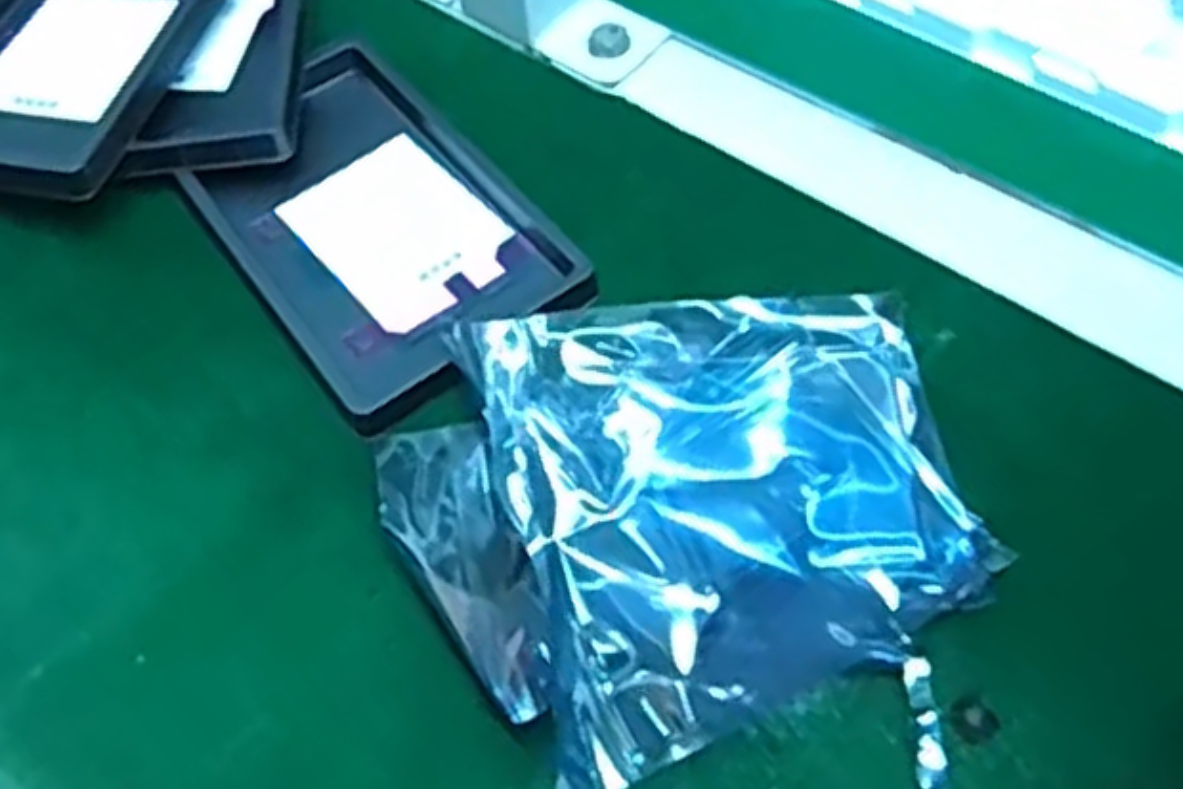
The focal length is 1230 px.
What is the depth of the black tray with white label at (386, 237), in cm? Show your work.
Edges: (337, 44), (542, 313)
Physical size ≈ 11.7 cm
Size in the image = √((542 − 337)² + (313 − 44)²) = 338 px
Distance = focal length × physical size ÷ size in the image = 1230 × 11.7 ÷ 338 = 42.6 cm
